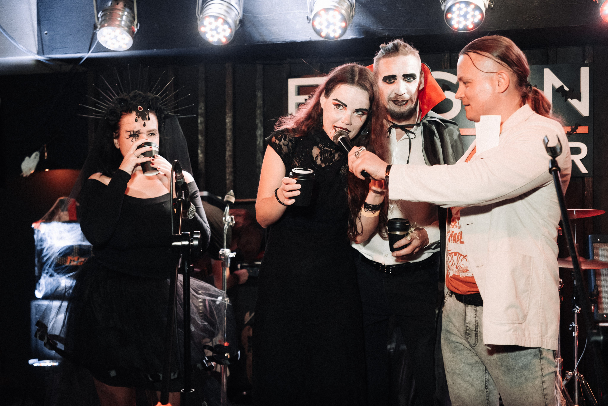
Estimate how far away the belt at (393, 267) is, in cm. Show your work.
Edges: (360, 259), (438, 258)
Real size ~ 27.1 cm
Size in pixels = sqrt((438 - 360)**2 + (259 - 258)**2) = 78 px
Focal length ~ 710 px
Distance = focal length * real size / size in pixels = 710 * 27.1 / 78 = 246.7 cm
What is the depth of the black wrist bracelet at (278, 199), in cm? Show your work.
Edges: (276, 188), (286, 207)
Real size ~ 6.4 cm
Size in pixels = sqrt((286 - 276)**2 + (207 - 188)**2) = 21 px
Distance = focal length * real size / size in pixels = 710 * 6.4 / 21 = 216.4 cm
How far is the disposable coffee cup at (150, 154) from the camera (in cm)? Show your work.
Edges: (147, 141), (148, 175)
Real size ~ 11.7 cm
Size in pixels = sqrt((148 - 147)**2 + (175 - 141)**2) = 34 px
Distance = focal length * real size / size in pixels = 710 * 11.7 / 34 = 244.3 cm
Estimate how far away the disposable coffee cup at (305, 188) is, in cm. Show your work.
Edges: (301, 167), (301, 206)
Real size ~ 11.7 cm
Size in pixels = 206 - 167 = 39 px
Distance = focal length * real size / size in pixels = 710 * 11.7 / 39 = 213.0 cm
